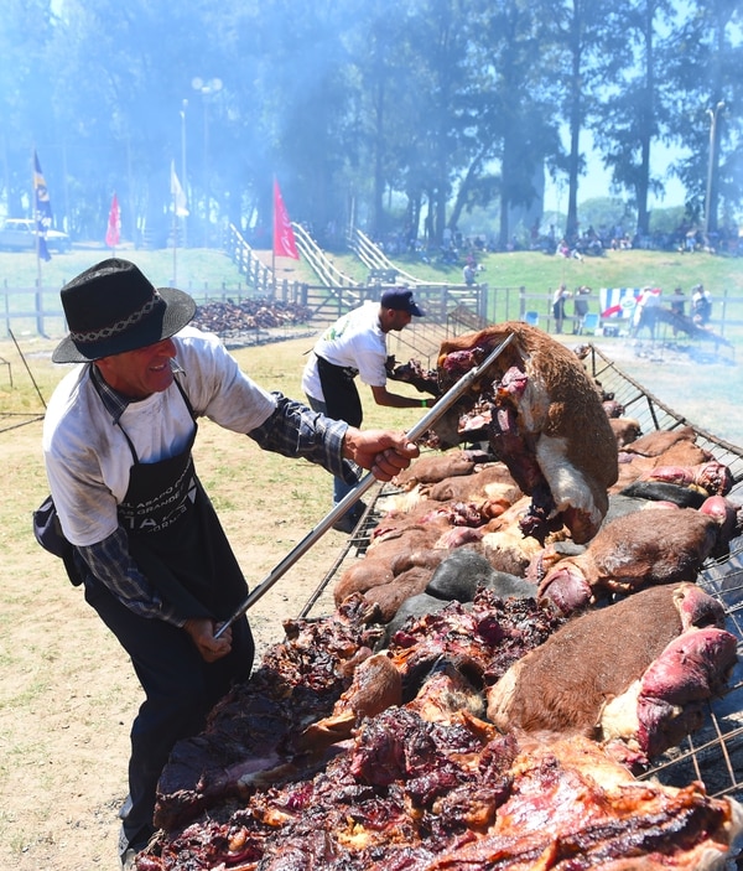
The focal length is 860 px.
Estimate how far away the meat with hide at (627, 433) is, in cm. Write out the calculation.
Opposite edges: (612, 418), (622, 447)
True size ≈ 27.2 cm
Apparent size = √((622 - 612)² + (447 - 418)²) = 31 px
Distance = focal length × true size / apparent size = 860 × 27.2 / 31 = 754.6 cm
